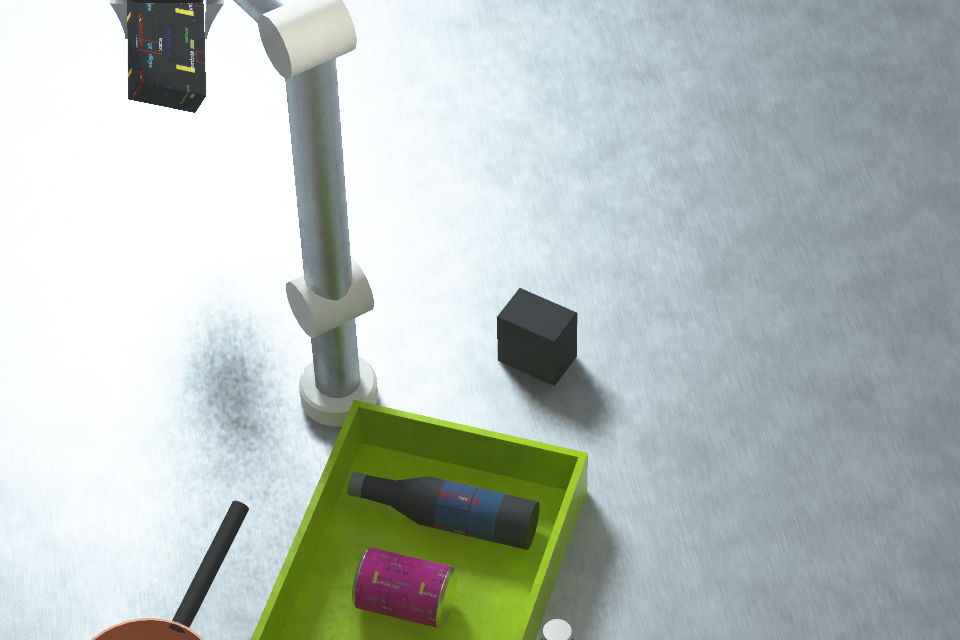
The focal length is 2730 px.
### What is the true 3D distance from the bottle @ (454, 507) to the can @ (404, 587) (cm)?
14 cm

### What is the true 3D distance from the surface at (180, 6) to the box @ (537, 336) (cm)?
62 cm

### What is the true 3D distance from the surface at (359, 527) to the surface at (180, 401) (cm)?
31 cm

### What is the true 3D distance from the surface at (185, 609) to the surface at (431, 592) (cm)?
29 cm

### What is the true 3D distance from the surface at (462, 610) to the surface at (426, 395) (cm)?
34 cm

